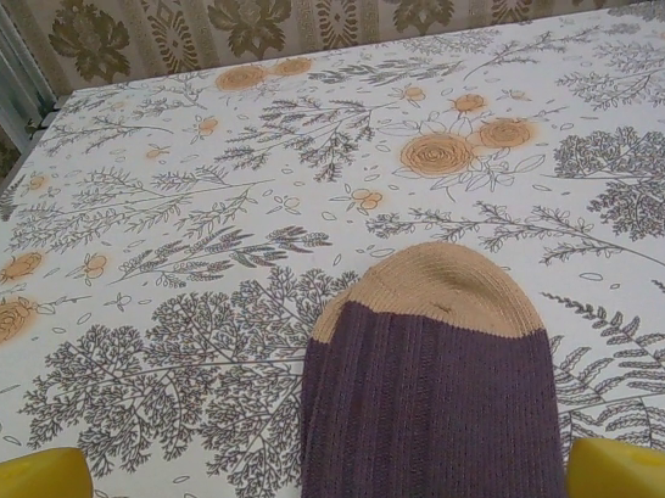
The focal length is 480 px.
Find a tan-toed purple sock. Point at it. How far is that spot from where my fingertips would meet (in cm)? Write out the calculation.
Where the fingertips would meet: at (323, 466), depth ≈ 9.4 cm
Tan-toed purple sock: at (432, 451), depth ≈ 14.7 cm
Forward = object depth - fingertip depth = 14.7 - 9.4 = 5.3 cm
Right of the fingertips ≈ 3.5 cm
Down from the fingertips ≈ 1.5 cm
Straight-line distance = √(forward² + right² + down²) = √(5.3² + 3.5² + 1.5²) = 6.5 cm
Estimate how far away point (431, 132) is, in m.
0.278
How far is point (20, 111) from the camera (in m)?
0.415
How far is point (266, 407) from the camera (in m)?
0.178
